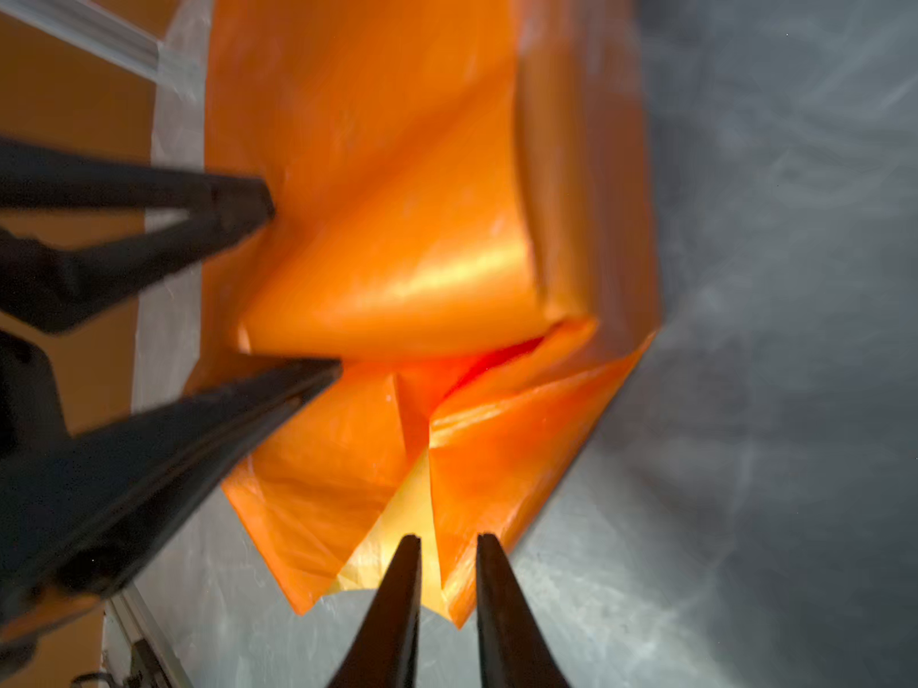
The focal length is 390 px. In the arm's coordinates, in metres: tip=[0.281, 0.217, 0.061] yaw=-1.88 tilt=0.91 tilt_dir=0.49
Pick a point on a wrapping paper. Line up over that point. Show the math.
Wrapping paper: at (441, 127)
Going straight down, the gripper lands at: (537, 514)
Offset right in the picture ≈ 0.026 m, ignoring height (the point only appears left of the landing spot because of the viewpoint)
Offset up in the picture ≈ 0.080 m
Picture right, in the arm's axes = (cos(yaw), sin(yaw)) = (cos(-1.88), sin(-1.88)) = (-0.304, -0.953)
Picture up, in the arm's axes = (-sin(yaw), cos(yaw)) = (0.953, -0.304)
Move = offset right × picture right + offset up × picture up = 0.026 × (-0.304, -0.953) + 0.080 × (0.953, -0.304) = (0.068, -0.049) m
New position = tip + move = (0.281, 0.217) + (0.068, -0.049) = (0.349, 0.168) m
Distance to move = √(0.068² + (-0.049)²) = 0.084 m
Lined up before the move (within 0.02 m)? 0.084 ≥ 0.02, so no
